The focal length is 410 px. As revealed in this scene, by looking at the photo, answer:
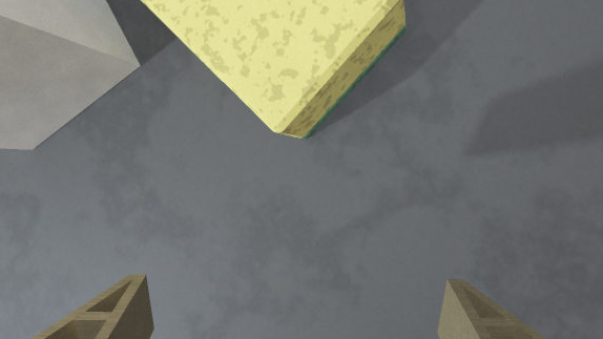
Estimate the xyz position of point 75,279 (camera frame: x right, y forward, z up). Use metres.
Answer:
(-0.105, 0.190, -0.051)

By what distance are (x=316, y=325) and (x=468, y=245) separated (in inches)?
2.52

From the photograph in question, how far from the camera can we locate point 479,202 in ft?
0.46

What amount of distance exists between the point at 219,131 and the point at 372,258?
79 mm

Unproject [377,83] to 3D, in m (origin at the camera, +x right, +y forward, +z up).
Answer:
(0.028, 0.150, 0.032)

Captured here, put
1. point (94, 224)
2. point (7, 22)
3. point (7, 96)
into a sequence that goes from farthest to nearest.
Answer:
point (94, 224)
point (7, 96)
point (7, 22)

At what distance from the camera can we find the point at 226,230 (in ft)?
0.55

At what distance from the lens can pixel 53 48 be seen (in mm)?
142

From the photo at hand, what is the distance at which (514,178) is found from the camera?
0.14m

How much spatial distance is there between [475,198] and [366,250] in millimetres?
43

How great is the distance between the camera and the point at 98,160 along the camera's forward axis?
0.18m

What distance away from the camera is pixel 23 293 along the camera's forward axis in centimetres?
19.8

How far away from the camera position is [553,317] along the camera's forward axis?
134 millimetres

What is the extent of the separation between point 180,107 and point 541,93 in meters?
0.14

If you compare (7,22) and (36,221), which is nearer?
(7,22)

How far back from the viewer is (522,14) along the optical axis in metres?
0.14

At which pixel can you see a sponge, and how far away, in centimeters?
[283,38], 12.4 centimeters
